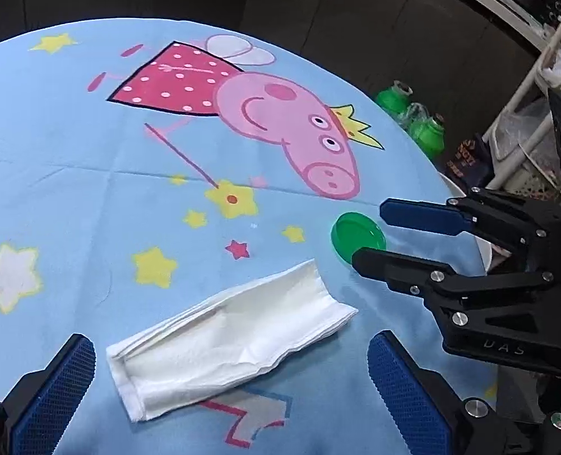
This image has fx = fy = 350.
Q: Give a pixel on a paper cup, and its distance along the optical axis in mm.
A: Not in frame.
